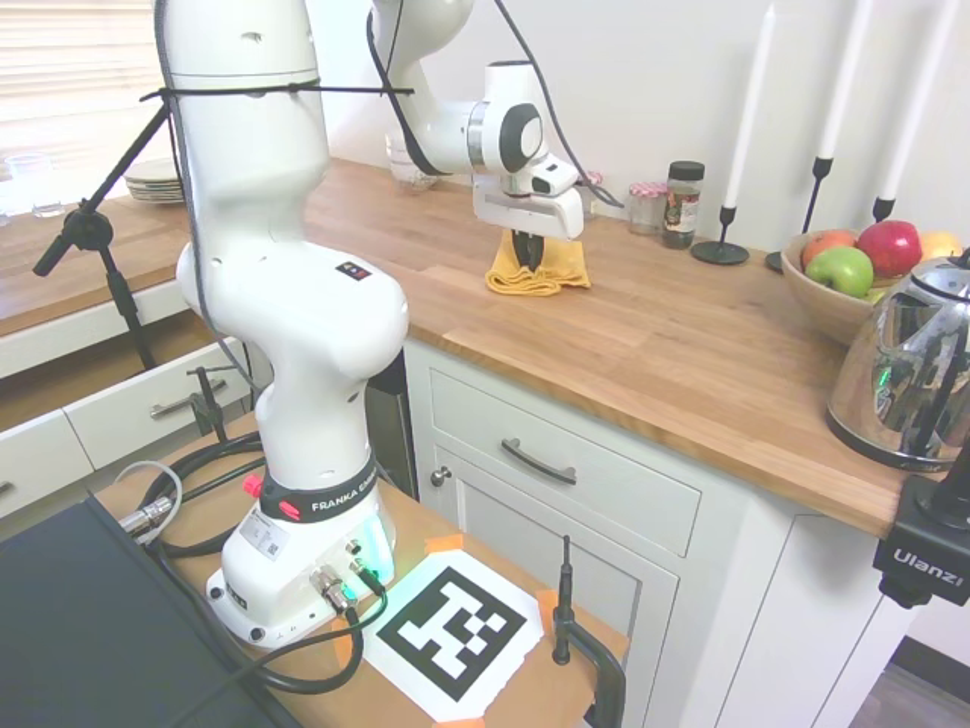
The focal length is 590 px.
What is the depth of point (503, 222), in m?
0.982
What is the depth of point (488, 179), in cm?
96.3
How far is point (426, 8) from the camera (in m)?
0.579
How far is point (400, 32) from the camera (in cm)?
61.5
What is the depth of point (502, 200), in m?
0.962
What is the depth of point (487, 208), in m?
0.991
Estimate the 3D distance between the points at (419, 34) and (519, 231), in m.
0.410
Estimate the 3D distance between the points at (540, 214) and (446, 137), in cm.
20.3
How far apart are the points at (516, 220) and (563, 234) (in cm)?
9.1
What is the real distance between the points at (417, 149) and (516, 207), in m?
0.200
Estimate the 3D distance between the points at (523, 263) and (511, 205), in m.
0.105
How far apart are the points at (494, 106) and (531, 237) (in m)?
0.246
